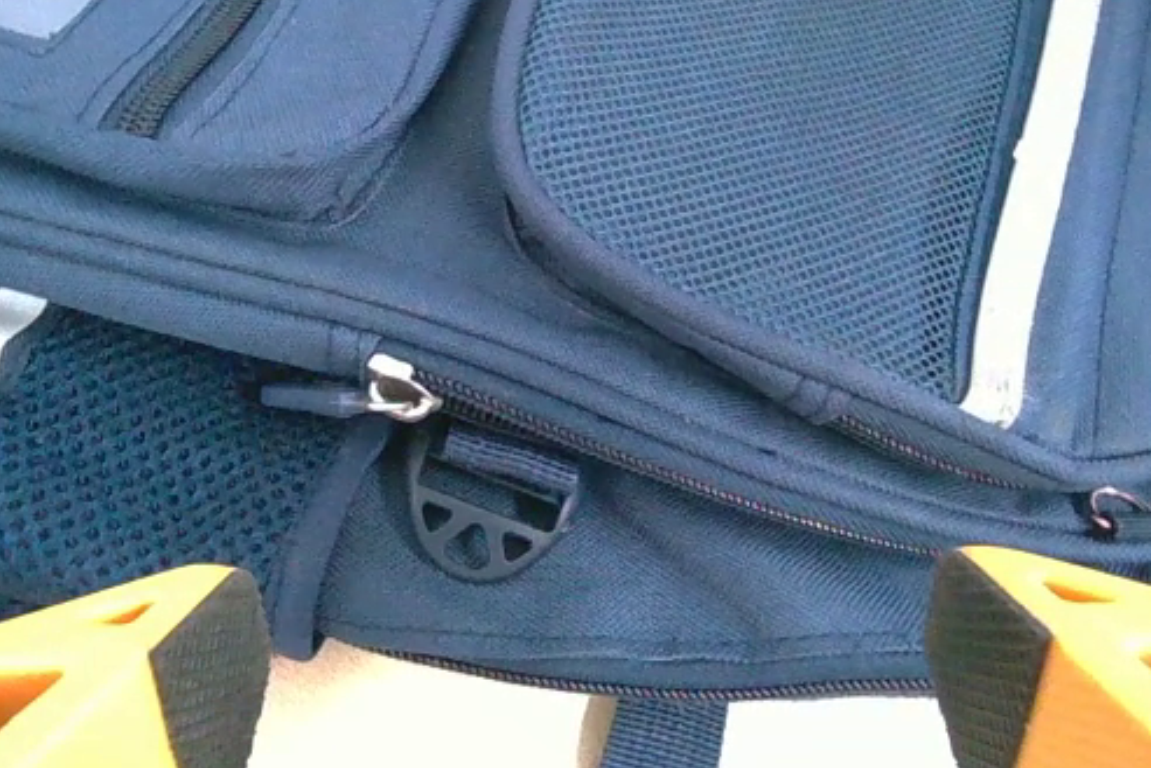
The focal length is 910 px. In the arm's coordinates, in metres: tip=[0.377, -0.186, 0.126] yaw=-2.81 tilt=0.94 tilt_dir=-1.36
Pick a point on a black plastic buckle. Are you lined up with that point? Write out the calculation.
Black plastic buckle: pixel (477, 514)
Spot straight below the gripper: (519, 644)
Gap right in the image ≈ -0.009 m
Gap up in the image ≈ 0.020 m
Image right, in the arm's axes = (cos(yaw), sin(yaw)) = (cos(-2.81), sin(-2.81)) = (-0.946, -0.326)
Image up, in the arm's axes = (-sin(yaw), cos(yaw)) = (0.326, -0.946)
Move = gap right × image right + gap up × image up = -0.009 × (-0.946, -0.326) + 0.020 × (0.326, -0.946) = (0.015, -0.016) m
New position = tip + move = (0.377, -0.186) + (0.015, -0.016) = (0.392, -0.202) m
Distance to move = √(0.015² + (-0.016)²) = 0.022 m
Lined up (within 0.02 m)? 0.022 ≥ 0.02, so no
